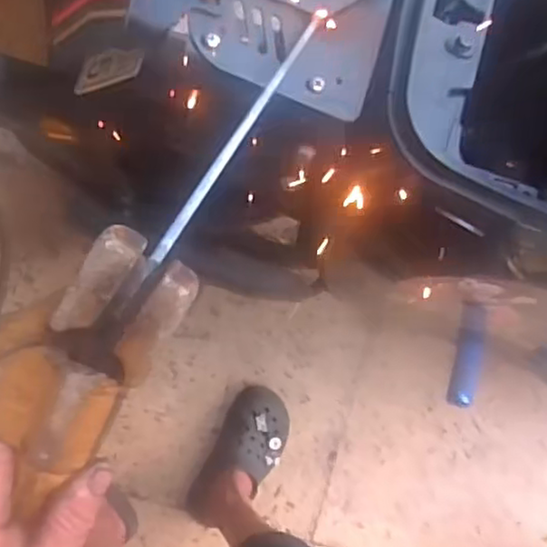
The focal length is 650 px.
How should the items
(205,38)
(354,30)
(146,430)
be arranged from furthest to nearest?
(146,430), (354,30), (205,38)

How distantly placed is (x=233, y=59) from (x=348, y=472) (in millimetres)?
881

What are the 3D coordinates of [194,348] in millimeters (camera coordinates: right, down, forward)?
(-135, 126, 1083)

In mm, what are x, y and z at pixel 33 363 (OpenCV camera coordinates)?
(-108, 41, 279)

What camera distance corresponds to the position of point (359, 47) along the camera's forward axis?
0.489 meters

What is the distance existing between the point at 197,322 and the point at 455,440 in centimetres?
49.9

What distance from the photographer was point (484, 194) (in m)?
0.504

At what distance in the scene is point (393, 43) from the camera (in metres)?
0.492

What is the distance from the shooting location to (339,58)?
1.581ft

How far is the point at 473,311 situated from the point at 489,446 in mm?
436

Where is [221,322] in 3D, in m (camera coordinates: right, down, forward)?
(-0.091, 0.083, 1.090)

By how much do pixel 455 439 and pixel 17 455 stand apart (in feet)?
3.364

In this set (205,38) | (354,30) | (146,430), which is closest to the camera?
(205,38)

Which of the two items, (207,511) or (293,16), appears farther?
(207,511)

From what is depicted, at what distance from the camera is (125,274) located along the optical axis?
10.44 inches

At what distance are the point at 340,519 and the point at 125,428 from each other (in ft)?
1.327

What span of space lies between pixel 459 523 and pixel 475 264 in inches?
28.32

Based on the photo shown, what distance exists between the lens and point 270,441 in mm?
1087

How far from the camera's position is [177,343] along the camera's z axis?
1.077m

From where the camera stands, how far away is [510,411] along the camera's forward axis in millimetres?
1225

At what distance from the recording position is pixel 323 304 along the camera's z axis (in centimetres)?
113.8

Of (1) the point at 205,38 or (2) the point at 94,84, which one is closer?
(1) the point at 205,38
